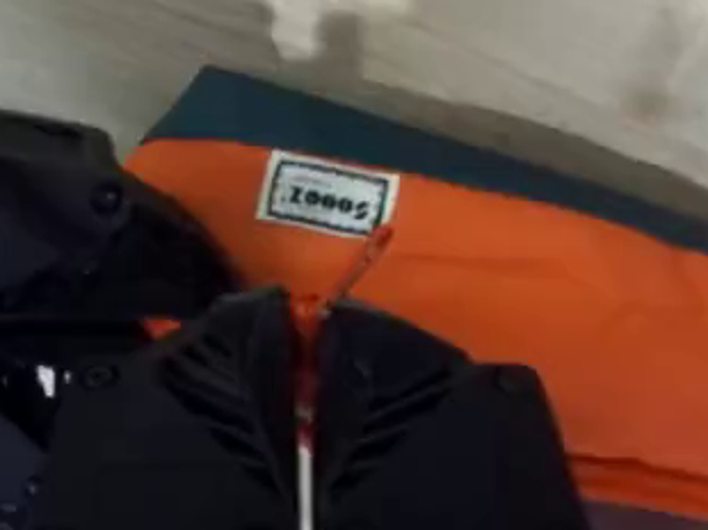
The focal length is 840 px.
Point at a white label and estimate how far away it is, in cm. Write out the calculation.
Position in the image: (320, 197)
Endpoints: (263, 183), (391, 209)
Span in pixels = sqrt((391 - 263)^2 + (209 - 183)^2) = 131 px
True span: about 3.7 cm
Depth = focal length * true span / span in pixels = 840 * 3.7 / 131 = 23.7 cm
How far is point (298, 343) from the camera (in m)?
0.189
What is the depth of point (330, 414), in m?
0.168
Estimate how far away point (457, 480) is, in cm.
13.9
